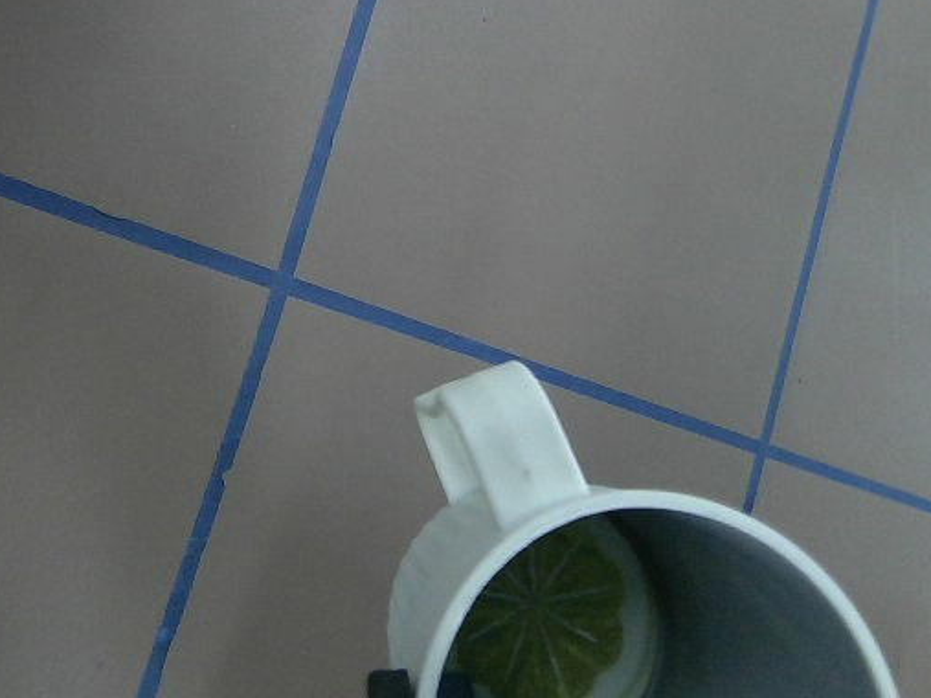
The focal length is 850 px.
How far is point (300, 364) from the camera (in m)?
0.456
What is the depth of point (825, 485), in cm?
65.0
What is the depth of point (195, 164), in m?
0.428
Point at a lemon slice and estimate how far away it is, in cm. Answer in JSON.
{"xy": [560, 625], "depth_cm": 21.5}
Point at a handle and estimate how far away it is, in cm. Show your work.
Location: (494, 436)
Opposite edges: (466, 379), (529, 517)
Size in the image = √((529 - 466)² + (517 - 379)²) = 152 px
Physical size ≈ 3.2 cm
Depth = focal length · physical size / size in the image = 850 · 3.2 / 152 = 17.9 cm
